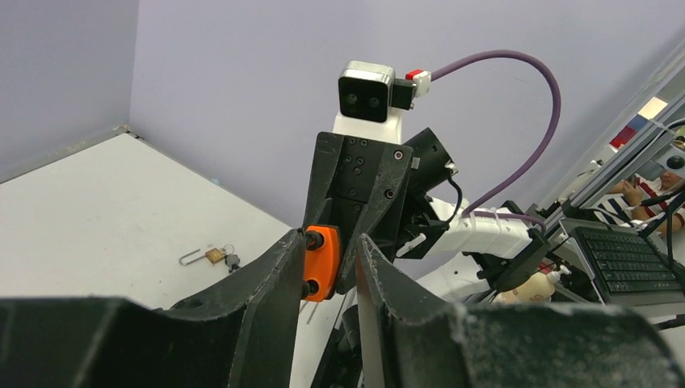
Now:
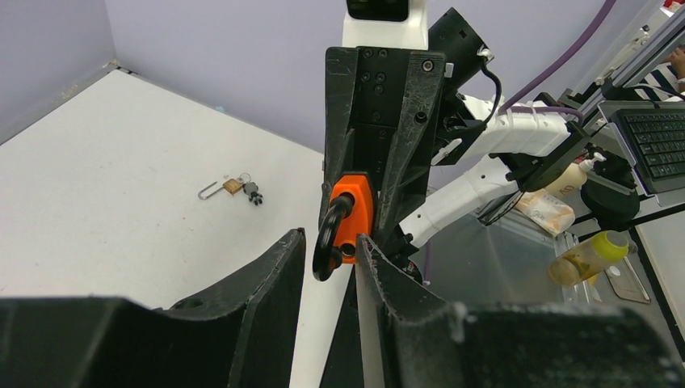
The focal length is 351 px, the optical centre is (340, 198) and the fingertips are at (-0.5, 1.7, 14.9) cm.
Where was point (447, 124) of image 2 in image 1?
[414, 222]
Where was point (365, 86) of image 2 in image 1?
[346, 167]
